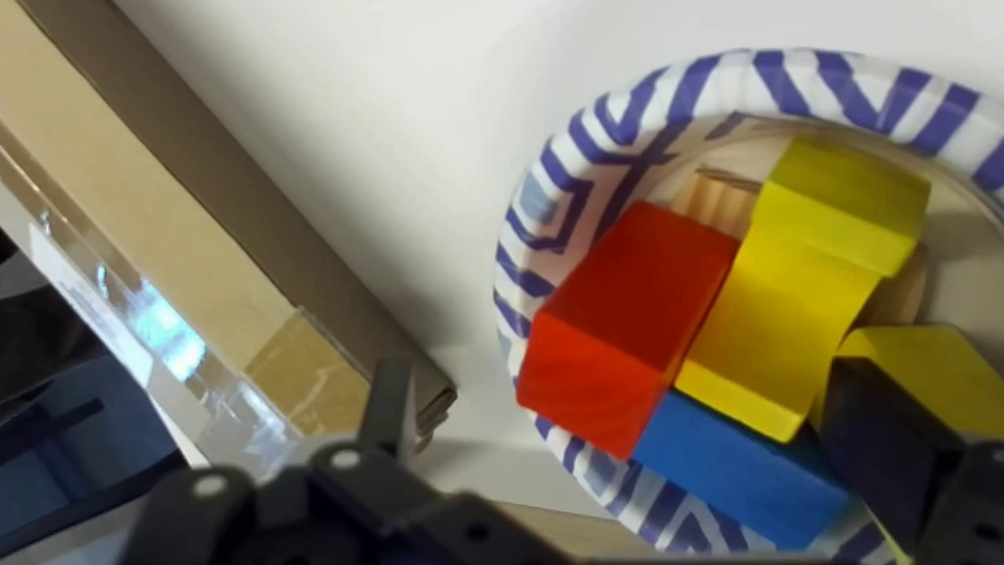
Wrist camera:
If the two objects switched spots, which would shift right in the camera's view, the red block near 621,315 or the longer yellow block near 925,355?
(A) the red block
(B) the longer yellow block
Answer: A
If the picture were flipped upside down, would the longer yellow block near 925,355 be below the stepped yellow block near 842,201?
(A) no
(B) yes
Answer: A
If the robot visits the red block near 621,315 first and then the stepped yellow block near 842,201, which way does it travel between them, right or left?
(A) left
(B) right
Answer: B
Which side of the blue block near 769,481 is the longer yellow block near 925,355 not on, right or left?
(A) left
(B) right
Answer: A
